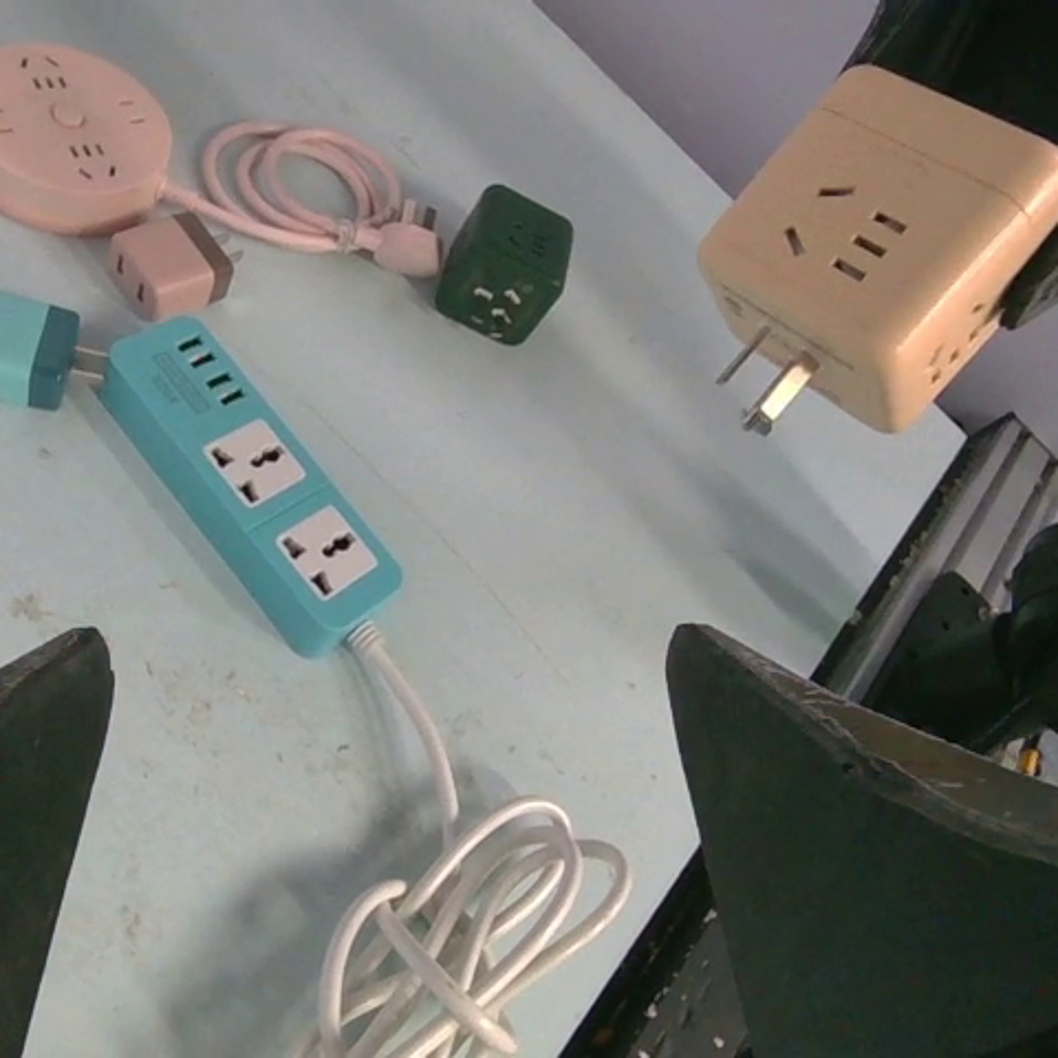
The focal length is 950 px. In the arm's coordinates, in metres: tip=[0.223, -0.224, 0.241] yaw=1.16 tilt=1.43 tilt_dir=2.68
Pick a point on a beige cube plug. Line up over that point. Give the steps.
Beige cube plug: pixel (873, 241)
Where the gripper would land: (149, 896)
Gap right in the picture ~ 0.100 m
Gap up in the picture ~ 0.097 m
Picture right, in the arm's axes = (cos(yaw), sin(yaw)) = (cos(1.16), sin(1.16)) = (0.399, 0.917)
Picture up, in the arm's axes = (-sin(yaw), cos(yaw)) = (-0.917, 0.399)
Move = gap right * picture right + gap up * picture up = 0.100 * (0.399, 0.917) + 0.097 * (-0.917, 0.399) = (-0.049, 0.130) m
New position = tip + move = (0.223, -0.224) + (-0.049, 0.130) = (0.174, -0.094) m
Length of the move = sqrt((-0.049)**2 + 0.130**2) = 0.139 m
Already lined up (within 0.02 m)? 0.139 >= 0.02, so no
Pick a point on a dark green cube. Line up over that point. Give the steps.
Dark green cube: pixel (510, 252)
Where the gripper would land: (149, 896)
Gap right in the picture ~ 0.136 m
Gap up in the picture ~ 0.320 m
Picture right, in the arm's axes = (cos(yaw), sin(yaw)) = (cos(1.16), sin(1.16)) = (0.399, 0.917)
Picture up, in the arm's axes = (-sin(yaw), cos(yaw)) = (-0.917, 0.399)
Move = gap right * picture right + gap up * picture up = 0.136 * (0.399, 0.917) + 0.320 * (-0.917, 0.399) = (-0.239, 0.252) m
New position = tip + move = (0.223, -0.224) + (-0.239, 0.252) = (-0.016, 0.028) m
Length of the move = sqrt((-0.239)**2 + 0.252**2) = 0.347 m
Already lined up (within 0.02 m)? 0.347 >= 0.02, so no
